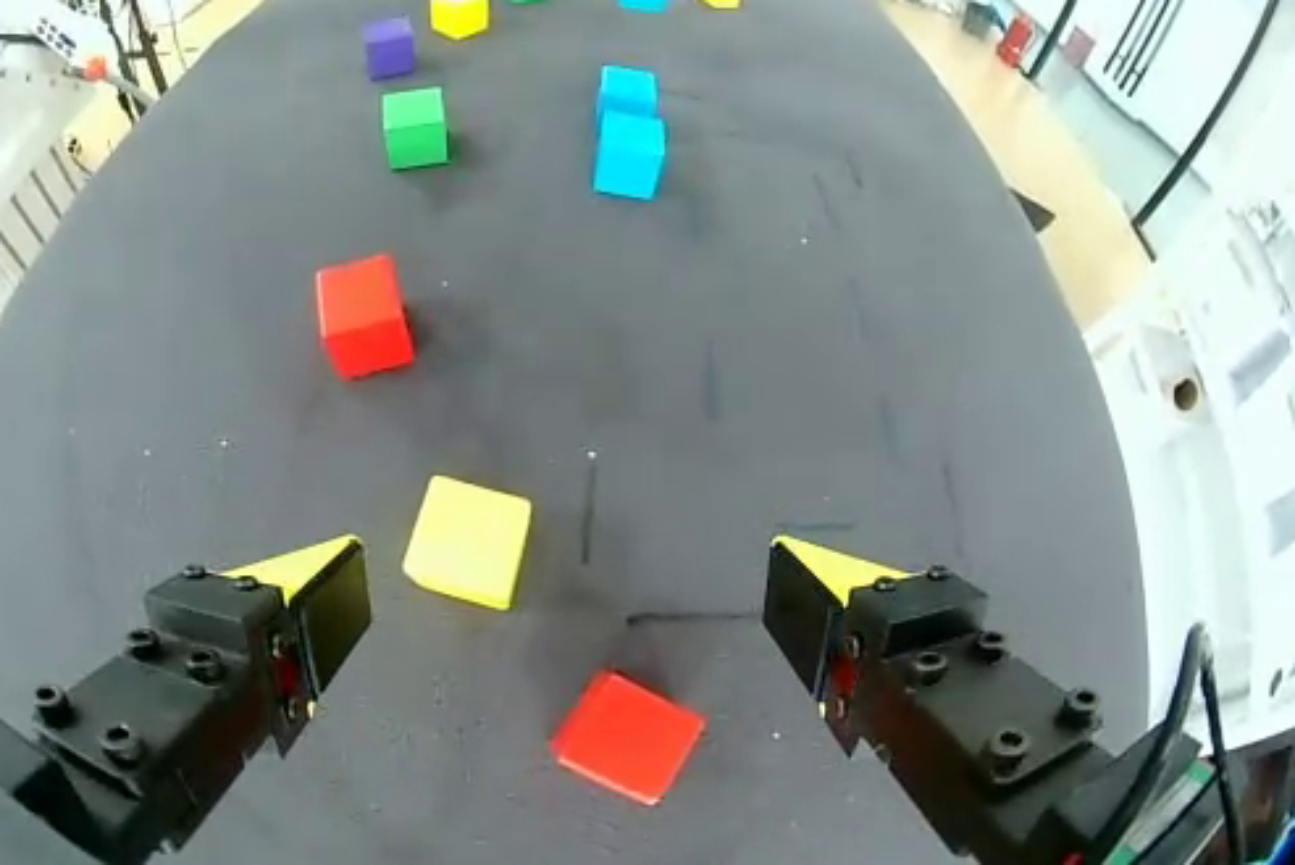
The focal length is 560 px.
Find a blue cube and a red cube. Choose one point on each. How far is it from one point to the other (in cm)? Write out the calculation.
Blue cube: at (631, 140), depth ≈ 24.7 cm
Red cube: at (363, 316), depth ≈ 17.9 cm
Difference across the image ≈ 13.0 cm
Depth difference = 24.7 - 17.9 = 6.8 cm
Total distance = sqrt(difference across the image^2 + depth difference^2) = sqrt(13.0^2 + 6.8^2) = 14.7 cm
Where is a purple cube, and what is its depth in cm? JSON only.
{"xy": [392, 53], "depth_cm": 29.6}
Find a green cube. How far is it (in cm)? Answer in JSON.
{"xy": [416, 114], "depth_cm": 24.2}
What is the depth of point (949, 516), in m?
0.19
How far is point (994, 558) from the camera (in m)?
0.18
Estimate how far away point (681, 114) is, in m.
0.32
